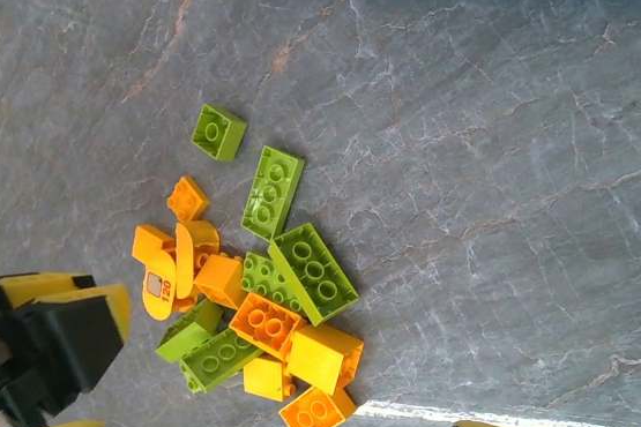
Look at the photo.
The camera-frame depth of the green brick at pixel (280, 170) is 32.5 centimeters.
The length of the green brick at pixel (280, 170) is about 6.4 centimeters.
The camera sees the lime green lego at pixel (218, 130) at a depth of 33.6 centimeters.
